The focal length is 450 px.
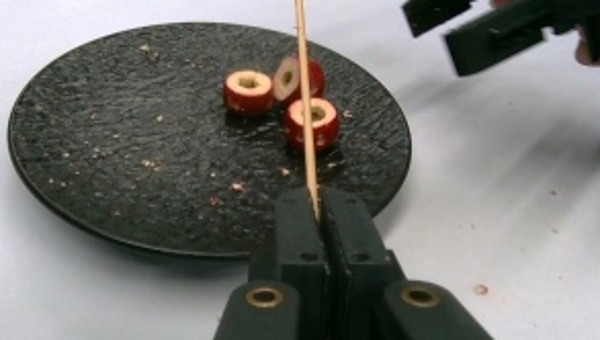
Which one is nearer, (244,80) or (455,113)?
(244,80)

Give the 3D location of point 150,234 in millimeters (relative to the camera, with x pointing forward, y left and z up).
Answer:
(172, 60, -26)

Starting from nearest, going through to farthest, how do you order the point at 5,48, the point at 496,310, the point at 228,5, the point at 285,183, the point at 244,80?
the point at 496,310 → the point at 285,183 → the point at 244,80 → the point at 5,48 → the point at 228,5

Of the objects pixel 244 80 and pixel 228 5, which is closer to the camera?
pixel 244 80

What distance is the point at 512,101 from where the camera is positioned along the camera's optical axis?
13.53 inches

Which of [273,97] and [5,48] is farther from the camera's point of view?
[5,48]

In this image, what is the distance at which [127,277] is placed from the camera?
179 mm

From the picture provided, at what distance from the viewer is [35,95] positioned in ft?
0.746

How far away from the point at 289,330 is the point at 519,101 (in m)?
0.335

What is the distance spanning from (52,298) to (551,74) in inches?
15.65

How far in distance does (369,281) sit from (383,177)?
5.88 inches

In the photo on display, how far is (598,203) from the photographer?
0.265 metres

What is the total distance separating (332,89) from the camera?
28.7 cm

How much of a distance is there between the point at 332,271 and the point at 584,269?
0.195 m

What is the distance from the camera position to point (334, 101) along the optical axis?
0.279 metres

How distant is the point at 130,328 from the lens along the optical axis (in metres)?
0.162

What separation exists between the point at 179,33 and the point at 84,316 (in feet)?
0.680

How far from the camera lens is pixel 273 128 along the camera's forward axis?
10.15 inches

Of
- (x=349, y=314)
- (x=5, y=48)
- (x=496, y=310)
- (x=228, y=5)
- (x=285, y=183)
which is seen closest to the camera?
(x=349, y=314)

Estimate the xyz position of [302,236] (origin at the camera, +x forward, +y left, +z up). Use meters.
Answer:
(0.087, 0.000, -0.013)

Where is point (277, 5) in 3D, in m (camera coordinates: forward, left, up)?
(0.418, 0.022, 0.151)

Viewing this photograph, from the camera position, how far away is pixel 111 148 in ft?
0.720

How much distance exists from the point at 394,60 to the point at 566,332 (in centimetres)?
23.8
